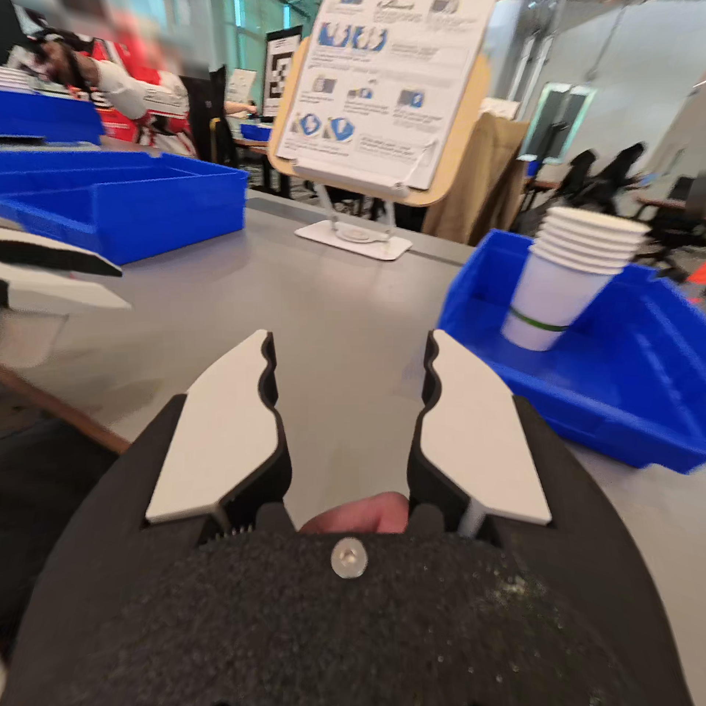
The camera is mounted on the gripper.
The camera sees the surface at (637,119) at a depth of 4.609 m.
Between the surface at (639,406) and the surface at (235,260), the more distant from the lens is the surface at (235,260).
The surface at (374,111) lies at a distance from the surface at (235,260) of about 0.336 m.
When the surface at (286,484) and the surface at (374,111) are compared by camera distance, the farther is the surface at (374,111).
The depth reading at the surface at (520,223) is 2.241 m.
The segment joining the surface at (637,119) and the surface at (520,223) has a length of 4.748 m.
